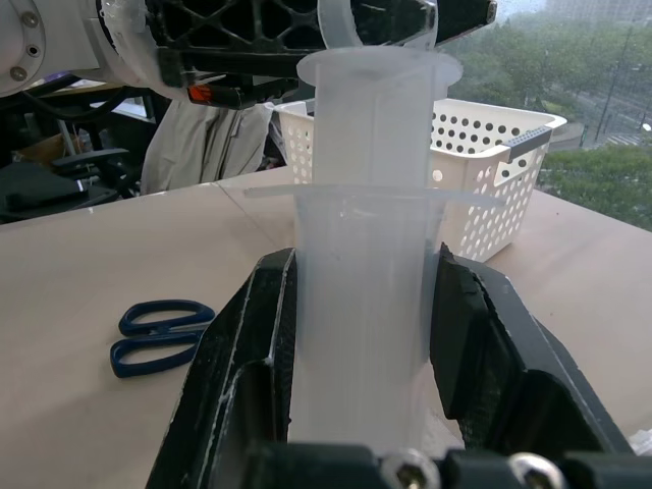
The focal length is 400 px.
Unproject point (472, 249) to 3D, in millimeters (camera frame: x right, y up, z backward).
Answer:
(129, -5, -343)

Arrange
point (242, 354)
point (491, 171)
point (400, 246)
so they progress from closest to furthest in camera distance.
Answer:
point (242, 354)
point (400, 246)
point (491, 171)

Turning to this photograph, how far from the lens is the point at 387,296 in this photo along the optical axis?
84 mm

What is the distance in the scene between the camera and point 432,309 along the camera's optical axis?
0.087 metres

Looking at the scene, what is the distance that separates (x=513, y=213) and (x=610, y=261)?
0.309 feet

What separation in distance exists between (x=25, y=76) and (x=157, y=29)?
114 millimetres

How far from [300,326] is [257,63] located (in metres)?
0.065

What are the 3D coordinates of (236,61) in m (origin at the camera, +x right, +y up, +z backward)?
(-0.021, 0.046, -0.101)

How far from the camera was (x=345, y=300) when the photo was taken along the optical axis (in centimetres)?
8.6

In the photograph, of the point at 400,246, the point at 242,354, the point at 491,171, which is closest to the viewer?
the point at 242,354

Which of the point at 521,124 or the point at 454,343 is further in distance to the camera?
the point at 521,124

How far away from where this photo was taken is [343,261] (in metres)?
0.085

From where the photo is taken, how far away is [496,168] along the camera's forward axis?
0.316 m

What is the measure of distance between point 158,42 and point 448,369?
0.110 meters

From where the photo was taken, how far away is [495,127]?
16.05 inches

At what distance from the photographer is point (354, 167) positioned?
86 mm

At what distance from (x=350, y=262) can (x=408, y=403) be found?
37mm

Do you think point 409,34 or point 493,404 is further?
point 409,34

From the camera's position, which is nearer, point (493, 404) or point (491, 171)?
point (493, 404)

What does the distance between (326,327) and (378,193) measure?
0.103ft

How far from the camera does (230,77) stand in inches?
5.06

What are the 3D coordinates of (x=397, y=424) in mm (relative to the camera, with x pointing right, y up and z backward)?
(18, -42, -93)

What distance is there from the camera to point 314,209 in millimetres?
86
